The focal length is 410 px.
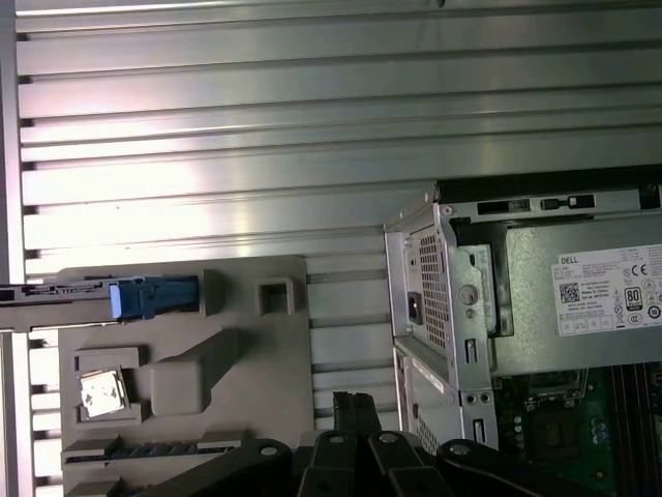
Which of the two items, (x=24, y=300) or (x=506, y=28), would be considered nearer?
(x=24, y=300)

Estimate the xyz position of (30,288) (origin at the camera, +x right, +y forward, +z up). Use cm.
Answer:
(-15.6, 21.0, -1.8)

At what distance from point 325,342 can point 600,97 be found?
34.5cm

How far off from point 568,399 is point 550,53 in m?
0.316

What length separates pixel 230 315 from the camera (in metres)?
0.359

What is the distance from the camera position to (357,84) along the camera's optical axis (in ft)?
1.235

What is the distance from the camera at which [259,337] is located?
14.14 inches

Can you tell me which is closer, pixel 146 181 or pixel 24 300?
pixel 24 300

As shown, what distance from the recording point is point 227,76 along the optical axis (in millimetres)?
373

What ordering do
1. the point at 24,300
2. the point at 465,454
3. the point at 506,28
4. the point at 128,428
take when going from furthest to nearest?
the point at 506,28
the point at 128,428
the point at 24,300
the point at 465,454

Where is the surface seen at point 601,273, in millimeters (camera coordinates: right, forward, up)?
(143, 213, -10)

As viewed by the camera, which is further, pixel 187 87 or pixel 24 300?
pixel 187 87

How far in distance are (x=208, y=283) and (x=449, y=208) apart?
0.210m

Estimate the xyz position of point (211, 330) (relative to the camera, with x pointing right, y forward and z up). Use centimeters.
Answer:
(-10.4, 35.7, -6.7)

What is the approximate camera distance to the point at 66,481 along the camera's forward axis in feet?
1.137

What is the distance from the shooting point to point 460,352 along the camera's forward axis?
0.640 feet

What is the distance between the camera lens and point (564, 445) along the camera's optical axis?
0.349 metres

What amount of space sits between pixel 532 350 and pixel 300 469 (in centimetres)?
15.4

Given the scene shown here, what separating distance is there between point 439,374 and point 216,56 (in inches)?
13.09

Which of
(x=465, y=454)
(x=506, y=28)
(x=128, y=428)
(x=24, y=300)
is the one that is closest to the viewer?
(x=465, y=454)

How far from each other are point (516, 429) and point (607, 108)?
307 millimetres

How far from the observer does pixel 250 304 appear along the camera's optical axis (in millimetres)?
360

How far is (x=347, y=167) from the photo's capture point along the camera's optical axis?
0.373 metres
